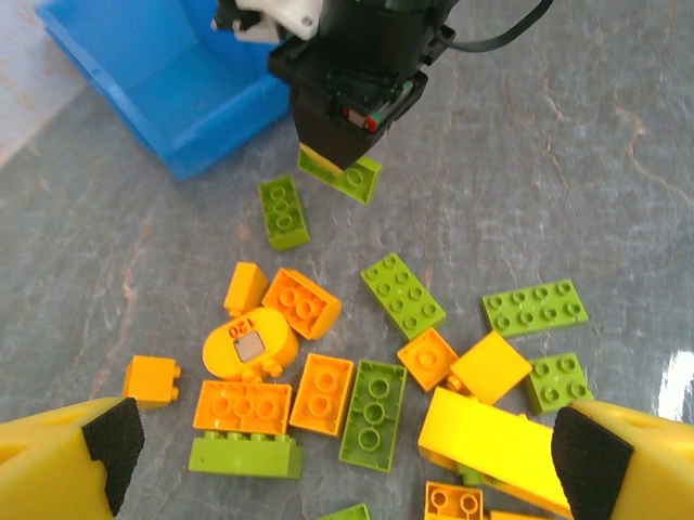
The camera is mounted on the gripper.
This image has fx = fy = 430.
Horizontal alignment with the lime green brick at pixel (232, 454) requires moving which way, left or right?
left

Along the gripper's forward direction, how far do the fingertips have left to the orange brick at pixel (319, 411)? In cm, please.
14.0 centimeters

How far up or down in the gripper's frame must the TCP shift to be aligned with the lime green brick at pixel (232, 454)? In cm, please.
down: 14.9 centimeters

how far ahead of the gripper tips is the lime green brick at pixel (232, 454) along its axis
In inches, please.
4.4 inches

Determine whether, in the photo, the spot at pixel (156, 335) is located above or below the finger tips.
above

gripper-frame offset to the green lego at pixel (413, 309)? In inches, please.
right: 1.8 inches, down: 3.5 inches, forward: 7.4 inches

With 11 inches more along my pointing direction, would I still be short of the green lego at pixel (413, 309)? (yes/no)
no

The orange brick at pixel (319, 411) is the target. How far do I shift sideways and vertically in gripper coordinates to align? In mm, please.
left: 18 millimeters, down: 139 millimeters

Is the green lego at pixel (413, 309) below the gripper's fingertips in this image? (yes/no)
no

